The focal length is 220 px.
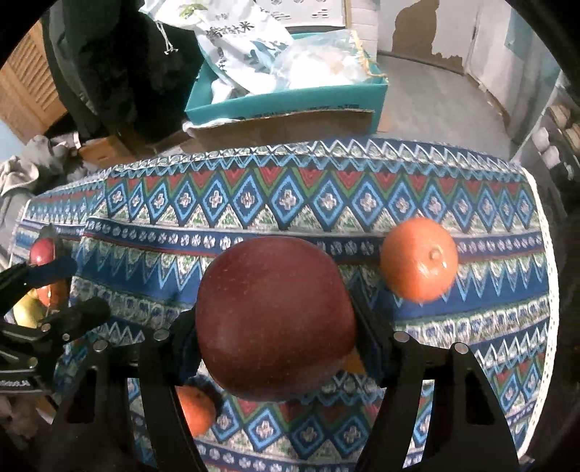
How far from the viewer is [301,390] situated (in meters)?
0.071

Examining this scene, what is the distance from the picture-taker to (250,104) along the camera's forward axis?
1.041 feet

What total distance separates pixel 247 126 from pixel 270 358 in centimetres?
38.1

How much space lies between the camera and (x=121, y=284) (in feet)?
0.640

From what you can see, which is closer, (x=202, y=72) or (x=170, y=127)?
(x=202, y=72)

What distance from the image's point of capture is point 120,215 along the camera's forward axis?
0.222 meters

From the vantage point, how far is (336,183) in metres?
0.197

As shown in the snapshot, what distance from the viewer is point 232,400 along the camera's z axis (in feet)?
0.496

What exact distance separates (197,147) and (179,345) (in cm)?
62.9

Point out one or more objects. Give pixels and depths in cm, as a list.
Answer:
- orange [419,260]: 12.8 cm
- dark red apple [276,316]: 6.9 cm
- patterned tablecloth [290,203]: 19.7 cm

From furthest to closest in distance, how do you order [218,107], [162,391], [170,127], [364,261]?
[170,127]
[218,107]
[364,261]
[162,391]

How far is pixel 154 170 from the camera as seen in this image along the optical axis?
229mm

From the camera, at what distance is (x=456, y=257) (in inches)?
4.92

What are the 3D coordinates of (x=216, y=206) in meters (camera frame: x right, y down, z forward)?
(-0.062, -0.028, 0.210)

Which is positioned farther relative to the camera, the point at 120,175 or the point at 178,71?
the point at 178,71

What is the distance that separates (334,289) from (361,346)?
2.8 cm

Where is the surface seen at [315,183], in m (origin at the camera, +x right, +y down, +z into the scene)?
(0.032, -0.047, 0.198)

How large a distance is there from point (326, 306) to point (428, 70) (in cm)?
159.5
